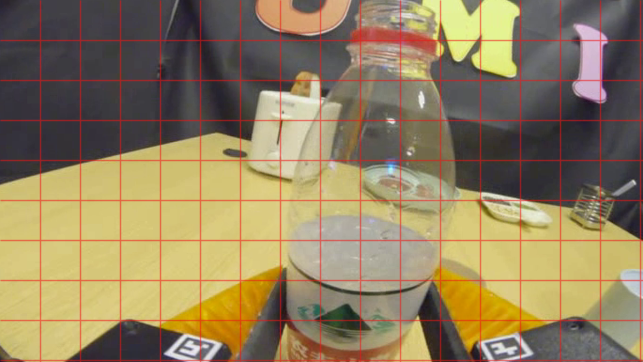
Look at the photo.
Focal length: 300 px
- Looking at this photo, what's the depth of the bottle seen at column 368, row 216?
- ~0.096 metres.
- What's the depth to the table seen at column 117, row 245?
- ~0.241 metres.
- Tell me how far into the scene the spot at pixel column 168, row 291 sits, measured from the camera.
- ~0.210 metres.
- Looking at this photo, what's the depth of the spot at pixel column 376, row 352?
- ~0.111 metres.
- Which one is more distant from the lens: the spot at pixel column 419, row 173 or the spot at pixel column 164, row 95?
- The spot at pixel column 164, row 95.
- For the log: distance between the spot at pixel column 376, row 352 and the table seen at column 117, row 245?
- ~0.258 metres.
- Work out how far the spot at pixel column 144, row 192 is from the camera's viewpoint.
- ~0.374 metres.
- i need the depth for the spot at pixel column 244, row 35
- ~0.759 metres.
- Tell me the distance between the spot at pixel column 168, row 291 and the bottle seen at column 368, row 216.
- ~0.204 metres.
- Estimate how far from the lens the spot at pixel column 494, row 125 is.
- ~0.740 metres.
